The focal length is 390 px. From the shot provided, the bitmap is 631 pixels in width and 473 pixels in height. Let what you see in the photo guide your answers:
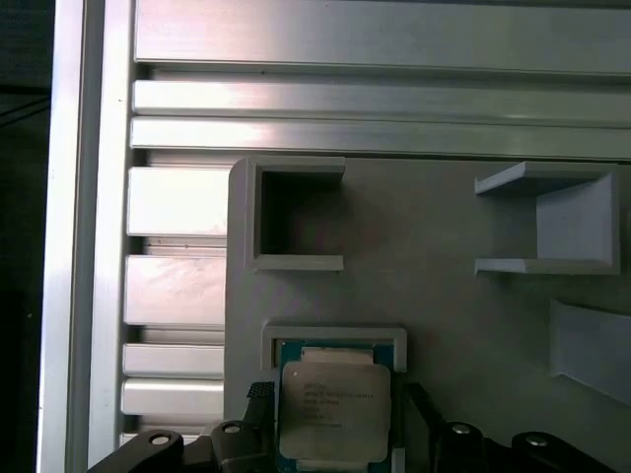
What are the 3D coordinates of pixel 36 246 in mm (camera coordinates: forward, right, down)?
(1016, -726, 17)

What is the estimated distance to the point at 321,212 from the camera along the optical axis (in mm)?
170

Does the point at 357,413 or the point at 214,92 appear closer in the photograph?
the point at 357,413

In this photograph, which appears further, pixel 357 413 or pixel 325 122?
pixel 325 122

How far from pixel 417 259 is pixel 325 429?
0.079 m

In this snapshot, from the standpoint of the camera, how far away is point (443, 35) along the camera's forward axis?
0.586 feet

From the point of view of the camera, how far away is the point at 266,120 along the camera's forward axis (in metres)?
0.178

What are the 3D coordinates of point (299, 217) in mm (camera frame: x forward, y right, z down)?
(170, -6, -10)

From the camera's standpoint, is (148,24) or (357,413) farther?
(148,24)

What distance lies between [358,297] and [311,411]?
5.0 cm

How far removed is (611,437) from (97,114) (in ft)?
0.887

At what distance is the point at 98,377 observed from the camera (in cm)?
17.4

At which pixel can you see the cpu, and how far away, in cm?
[334, 408], 15.1 cm

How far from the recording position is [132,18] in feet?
0.585

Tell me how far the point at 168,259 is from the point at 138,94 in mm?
77

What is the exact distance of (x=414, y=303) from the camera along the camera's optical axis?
169 mm

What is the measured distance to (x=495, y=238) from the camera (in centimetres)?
17.0

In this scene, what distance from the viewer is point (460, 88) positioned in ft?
0.589
